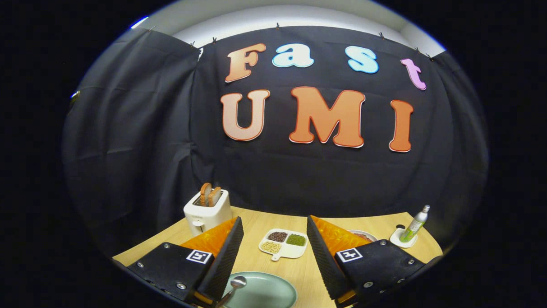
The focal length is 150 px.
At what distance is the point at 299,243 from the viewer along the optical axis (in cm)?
43.7

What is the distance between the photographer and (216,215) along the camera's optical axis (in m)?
0.38

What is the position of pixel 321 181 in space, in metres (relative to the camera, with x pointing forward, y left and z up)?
(0.708, -0.244, -0.158)

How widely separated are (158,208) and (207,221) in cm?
60.0

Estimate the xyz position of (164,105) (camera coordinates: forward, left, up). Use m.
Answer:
(0.662, 0.649, 0.334)

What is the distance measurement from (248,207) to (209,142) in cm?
53.6

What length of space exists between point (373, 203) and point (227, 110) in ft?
3.36

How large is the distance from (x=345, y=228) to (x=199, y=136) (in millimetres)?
1004

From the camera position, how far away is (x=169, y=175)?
28.66 inches

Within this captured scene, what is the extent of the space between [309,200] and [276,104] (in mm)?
602

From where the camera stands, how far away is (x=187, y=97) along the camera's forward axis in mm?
788

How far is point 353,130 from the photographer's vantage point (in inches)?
24.41

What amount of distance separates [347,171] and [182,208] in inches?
40.33

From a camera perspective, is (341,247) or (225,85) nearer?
(341,247)

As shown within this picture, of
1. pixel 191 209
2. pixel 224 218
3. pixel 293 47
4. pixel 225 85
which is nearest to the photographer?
pixel 191 209

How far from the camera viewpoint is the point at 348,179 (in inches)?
26.21

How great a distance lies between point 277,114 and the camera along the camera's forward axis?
719 mm

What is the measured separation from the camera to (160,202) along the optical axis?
2.166 ft

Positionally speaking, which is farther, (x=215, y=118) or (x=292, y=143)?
(x=215, y=118)

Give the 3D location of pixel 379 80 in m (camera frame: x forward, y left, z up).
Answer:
(0.521, -0.539, 0.439)

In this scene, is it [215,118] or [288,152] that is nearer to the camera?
[288,152]

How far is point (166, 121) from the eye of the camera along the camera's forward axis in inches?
27.20

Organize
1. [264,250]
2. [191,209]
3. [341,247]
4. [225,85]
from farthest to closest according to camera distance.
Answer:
[225,85] → [264,250] → [191,209] → [341,247]
